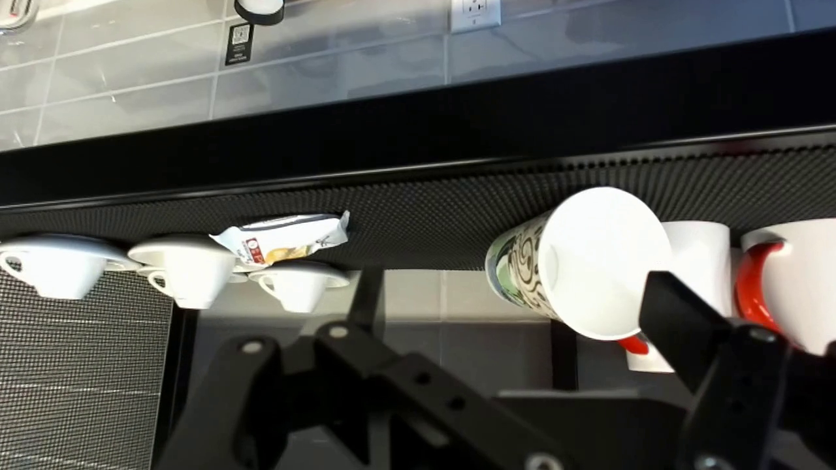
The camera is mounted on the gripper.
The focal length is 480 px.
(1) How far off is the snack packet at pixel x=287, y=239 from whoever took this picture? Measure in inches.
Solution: 13.9 in
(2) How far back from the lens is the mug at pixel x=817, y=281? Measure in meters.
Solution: 0.331 m
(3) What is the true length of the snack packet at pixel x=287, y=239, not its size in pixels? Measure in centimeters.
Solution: 8.7 cm
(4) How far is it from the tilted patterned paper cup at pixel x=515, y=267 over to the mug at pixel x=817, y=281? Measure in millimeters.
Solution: 215 mm
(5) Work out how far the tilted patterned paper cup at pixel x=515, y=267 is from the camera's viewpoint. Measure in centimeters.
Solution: 30.7 cm
